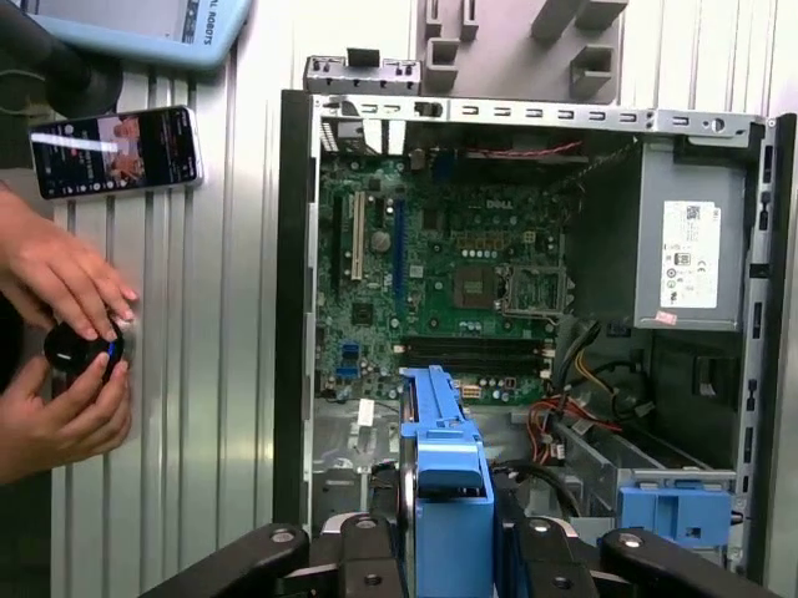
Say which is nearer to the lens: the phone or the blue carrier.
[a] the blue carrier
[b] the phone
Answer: [a]
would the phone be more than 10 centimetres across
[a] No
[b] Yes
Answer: [a]
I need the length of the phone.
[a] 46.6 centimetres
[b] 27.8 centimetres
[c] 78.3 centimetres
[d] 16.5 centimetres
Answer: [d]
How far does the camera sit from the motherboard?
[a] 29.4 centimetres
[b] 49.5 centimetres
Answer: [b]
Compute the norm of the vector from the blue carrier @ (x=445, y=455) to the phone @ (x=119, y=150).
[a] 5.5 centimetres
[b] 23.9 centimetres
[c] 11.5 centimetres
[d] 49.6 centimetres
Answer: [d]
